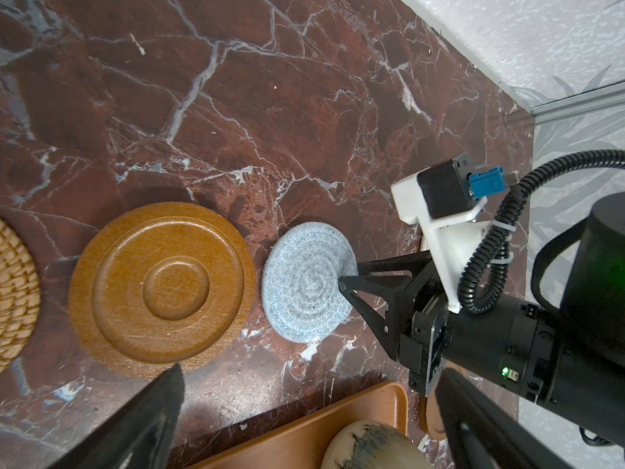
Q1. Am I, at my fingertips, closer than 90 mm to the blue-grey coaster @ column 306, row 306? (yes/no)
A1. no

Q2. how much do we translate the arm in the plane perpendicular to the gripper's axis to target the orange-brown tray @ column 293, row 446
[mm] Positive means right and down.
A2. (-13, +182)

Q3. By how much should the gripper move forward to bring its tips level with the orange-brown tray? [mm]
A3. 72

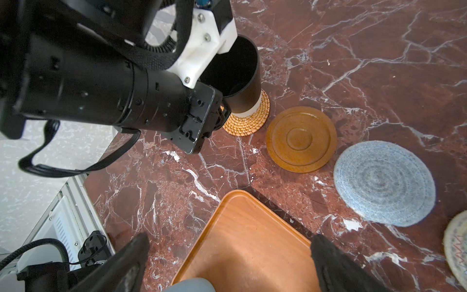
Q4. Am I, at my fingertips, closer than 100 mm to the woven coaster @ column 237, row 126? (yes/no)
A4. no

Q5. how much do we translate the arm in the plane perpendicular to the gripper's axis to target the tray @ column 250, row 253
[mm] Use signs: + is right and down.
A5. (+39, +171)

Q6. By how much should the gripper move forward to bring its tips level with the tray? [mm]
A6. 100

